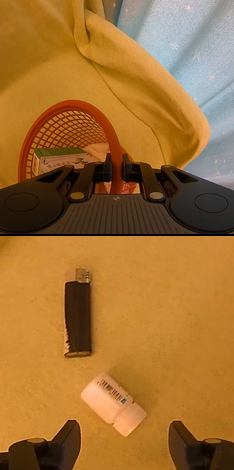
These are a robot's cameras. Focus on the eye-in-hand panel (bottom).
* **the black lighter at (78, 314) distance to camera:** 28.3 centimetres
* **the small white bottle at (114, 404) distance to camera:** 24.8 centimetres
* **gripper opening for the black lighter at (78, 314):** 2.5 centimetres
